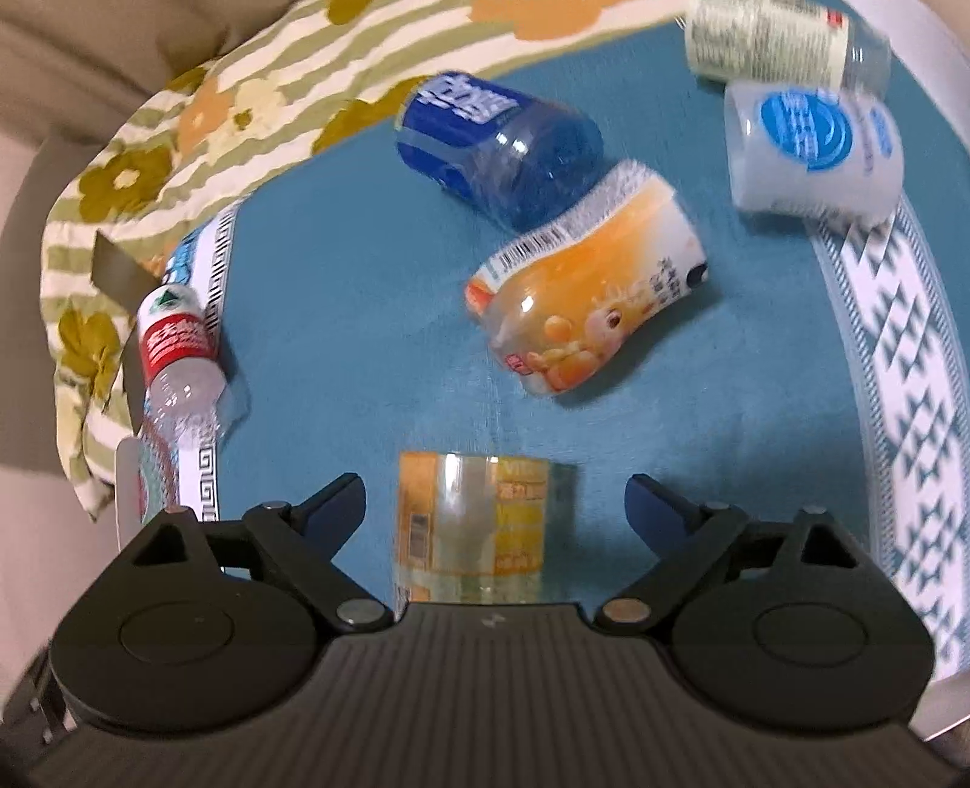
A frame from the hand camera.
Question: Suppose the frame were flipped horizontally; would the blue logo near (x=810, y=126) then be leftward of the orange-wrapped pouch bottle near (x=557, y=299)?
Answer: yes

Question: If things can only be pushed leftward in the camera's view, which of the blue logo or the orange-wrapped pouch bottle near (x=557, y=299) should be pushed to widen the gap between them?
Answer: the orange-wrapped pouch bottle

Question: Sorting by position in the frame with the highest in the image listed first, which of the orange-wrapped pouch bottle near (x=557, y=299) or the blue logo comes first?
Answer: the blue logo

